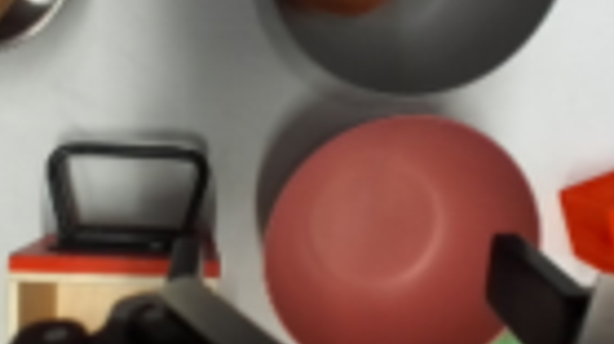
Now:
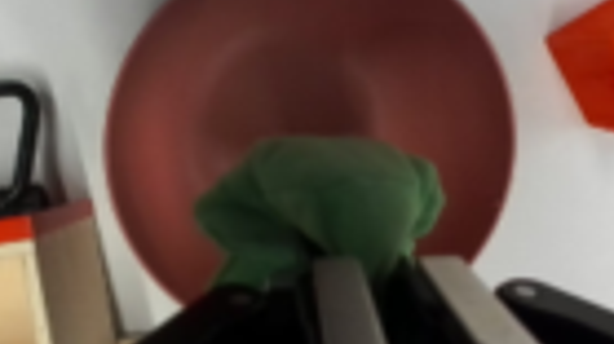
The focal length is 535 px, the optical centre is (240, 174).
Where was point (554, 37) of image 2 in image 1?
[565, 193]
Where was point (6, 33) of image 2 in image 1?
[189, 110]
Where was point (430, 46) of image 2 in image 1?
[491, 189]
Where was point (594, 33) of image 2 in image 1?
[595, 201]
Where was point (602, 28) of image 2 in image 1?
[602, 200]
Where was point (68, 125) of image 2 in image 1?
[215, 184]
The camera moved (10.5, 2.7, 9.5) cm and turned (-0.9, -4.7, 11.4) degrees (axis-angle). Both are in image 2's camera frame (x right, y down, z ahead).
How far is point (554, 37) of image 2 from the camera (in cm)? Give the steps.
In image 1: (565, 193)
Lens distortion: small
Without the rotation = (565, 193) rotated by (0.9, 4.7, -11.4) degrees = (625, 113)
Disparity in y = 113 − 37 = 76 px
Pixels from centre = 113 − 174 = -61 px
Depth = (focal length × move down − pixels from centre × move ahead) / disparity = (535 × 2.7 − (-61) × 9.5) / 76 = (1444.5 − (-579.5)) / 76 = 2024 / 76 = 26.6 cm
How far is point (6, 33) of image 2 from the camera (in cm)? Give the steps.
In image 1: (189, 110)
Lens distortion: small
Without the rotation = (189, 110) rotated by (0.9, 4.7, -11.4) degrees = (220, 109)
Disparity in x = 220 − 6 = 214 px
Pixels from centre = 220 − 240 = -20 px
Depth = (focal length × move right − pixels from centre × move ahead) / disparity = (535 × 10.5 − (-20) × 9.5) / 214 = (5617.5 − (-190)) / 214 = 5807.5 / 214 = 27.1 cm
